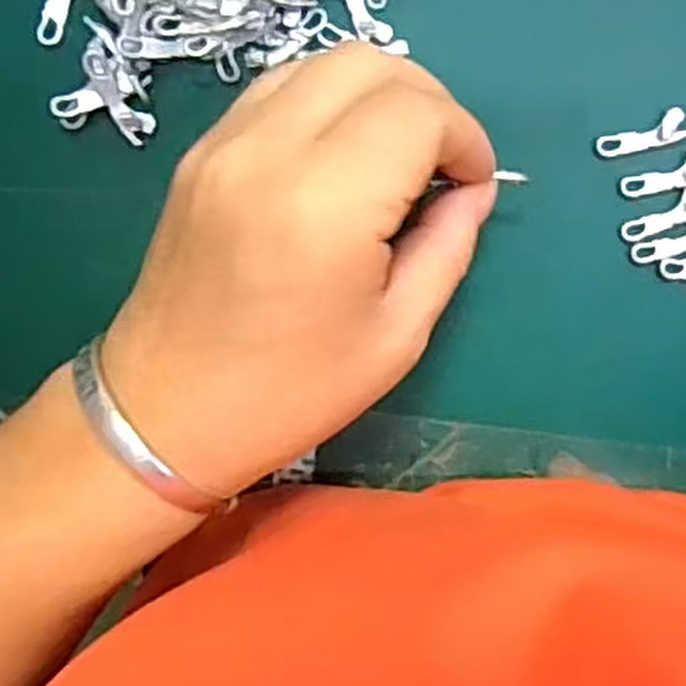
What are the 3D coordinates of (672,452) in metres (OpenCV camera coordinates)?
(0.107, 0.036, 0.274)

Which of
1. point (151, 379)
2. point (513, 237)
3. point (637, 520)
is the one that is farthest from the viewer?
point (513, 237)

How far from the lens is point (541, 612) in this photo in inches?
7.78

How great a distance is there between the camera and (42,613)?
0.723 feet

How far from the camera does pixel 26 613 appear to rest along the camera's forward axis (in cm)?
22.0

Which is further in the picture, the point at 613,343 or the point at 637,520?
the point at 613,343

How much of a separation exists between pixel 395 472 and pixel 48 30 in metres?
0.169

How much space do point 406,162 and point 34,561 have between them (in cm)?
12.7

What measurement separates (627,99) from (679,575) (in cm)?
13.9

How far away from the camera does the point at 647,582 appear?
0.204m

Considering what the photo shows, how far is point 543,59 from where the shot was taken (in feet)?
0.840

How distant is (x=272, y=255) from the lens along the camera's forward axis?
0.187 metres

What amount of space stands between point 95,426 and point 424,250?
8.9 centimetres

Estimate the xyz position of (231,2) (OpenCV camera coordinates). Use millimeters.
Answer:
(-31, -97, 251)

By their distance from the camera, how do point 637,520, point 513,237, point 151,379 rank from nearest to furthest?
point 151,379 → point 637,520 → point 513,237

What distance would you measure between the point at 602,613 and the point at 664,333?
4.12 inches

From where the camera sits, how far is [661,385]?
0.269 meters

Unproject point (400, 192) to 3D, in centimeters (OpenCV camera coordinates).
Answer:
(1.3, -3.4, 19.4)

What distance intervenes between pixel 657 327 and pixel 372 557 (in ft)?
0.392

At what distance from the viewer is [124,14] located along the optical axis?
25.4cm

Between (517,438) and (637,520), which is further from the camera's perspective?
(517,438)

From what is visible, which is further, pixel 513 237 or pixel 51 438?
pixel 513 237

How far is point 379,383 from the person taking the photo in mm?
215
